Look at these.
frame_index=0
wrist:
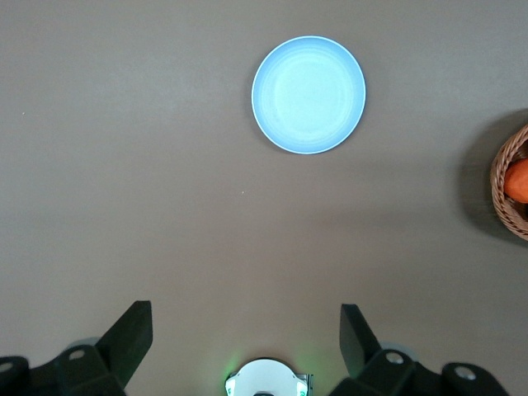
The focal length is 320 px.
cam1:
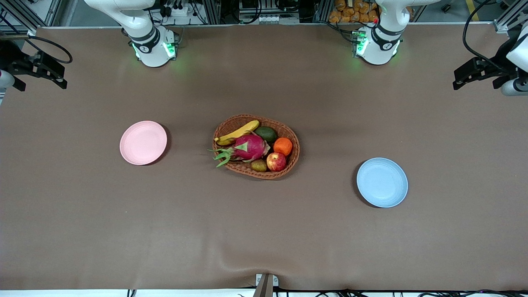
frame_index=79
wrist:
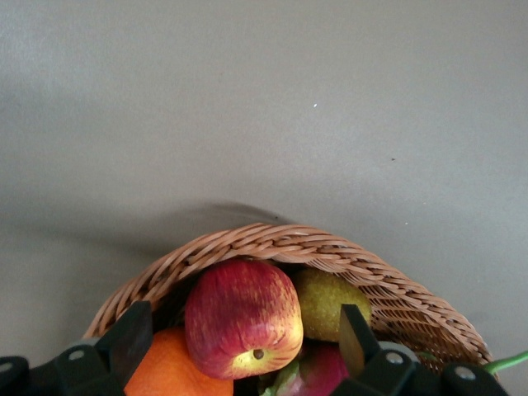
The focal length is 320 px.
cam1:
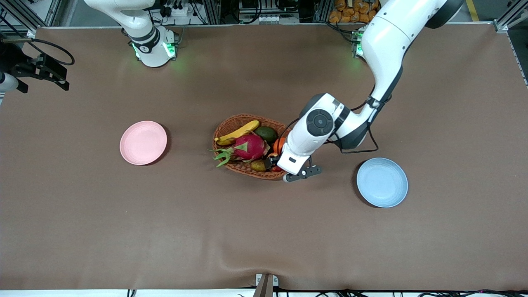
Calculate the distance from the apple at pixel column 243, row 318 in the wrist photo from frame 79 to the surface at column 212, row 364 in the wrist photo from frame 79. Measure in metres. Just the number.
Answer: 0.032
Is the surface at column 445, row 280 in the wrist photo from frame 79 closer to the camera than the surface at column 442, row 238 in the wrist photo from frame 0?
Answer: yes
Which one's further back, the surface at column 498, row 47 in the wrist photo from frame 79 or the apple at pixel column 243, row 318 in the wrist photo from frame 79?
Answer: surface at column 498, row 47 in the wrist photo from frame 79
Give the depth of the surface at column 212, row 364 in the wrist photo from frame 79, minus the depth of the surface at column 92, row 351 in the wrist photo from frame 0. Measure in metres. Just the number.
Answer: 0.065
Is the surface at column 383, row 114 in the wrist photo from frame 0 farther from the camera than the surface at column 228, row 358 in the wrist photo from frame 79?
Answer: yes
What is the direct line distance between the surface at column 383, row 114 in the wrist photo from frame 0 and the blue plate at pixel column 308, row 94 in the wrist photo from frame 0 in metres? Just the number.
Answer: 0.142
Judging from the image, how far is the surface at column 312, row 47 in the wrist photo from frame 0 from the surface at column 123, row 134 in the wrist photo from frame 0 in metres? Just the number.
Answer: 0.388
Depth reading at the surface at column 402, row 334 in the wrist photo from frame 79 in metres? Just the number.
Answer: 0.291
